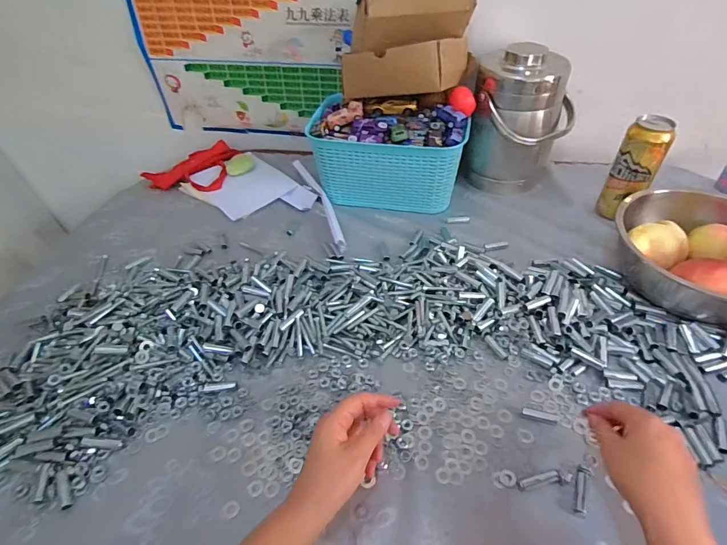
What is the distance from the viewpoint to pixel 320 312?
57.1cm

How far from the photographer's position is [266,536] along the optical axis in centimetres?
32.8

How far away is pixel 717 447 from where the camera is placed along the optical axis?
1.436ft

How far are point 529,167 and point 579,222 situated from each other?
0.139 metres

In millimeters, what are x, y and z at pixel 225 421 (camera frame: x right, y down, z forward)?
(-163, 176, 489)

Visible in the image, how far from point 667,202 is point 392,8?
49.1 centimetres

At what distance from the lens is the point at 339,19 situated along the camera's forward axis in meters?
0.770

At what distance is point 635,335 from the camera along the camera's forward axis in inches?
21.28

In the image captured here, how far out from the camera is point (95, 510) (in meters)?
0.427

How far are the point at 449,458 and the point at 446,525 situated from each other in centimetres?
6.6

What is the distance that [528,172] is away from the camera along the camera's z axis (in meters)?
0.788

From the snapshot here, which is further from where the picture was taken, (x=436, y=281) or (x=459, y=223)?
(x=459, y=223)

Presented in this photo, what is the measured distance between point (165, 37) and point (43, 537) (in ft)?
2.808

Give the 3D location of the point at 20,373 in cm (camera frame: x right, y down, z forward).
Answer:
(-43.6, 12.9, 52.5)

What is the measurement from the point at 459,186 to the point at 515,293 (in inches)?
13.19

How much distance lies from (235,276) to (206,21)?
534mm

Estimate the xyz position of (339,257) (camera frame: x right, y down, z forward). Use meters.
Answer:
(-0.040, -0.025, 0.682)

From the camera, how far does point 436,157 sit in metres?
0.675

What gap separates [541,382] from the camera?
50.7 cm

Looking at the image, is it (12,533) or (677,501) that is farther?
(12,533)

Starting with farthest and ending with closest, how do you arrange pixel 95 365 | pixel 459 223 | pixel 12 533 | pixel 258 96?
pixel 258 96, pixel 459 223, pixel 95 365, pixel 12 533

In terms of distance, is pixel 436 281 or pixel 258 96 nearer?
pixel 436 281

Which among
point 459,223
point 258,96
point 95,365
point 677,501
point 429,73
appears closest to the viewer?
point 677,501
